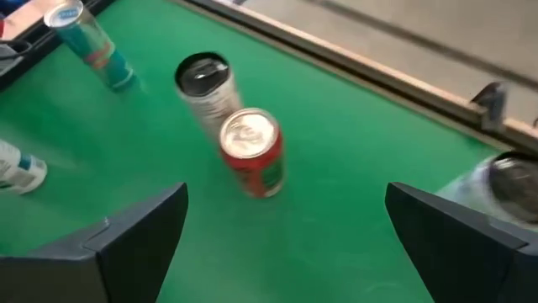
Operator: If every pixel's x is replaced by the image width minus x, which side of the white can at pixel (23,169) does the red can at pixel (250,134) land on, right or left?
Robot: left
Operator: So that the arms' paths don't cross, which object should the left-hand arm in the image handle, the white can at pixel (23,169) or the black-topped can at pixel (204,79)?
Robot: the white can
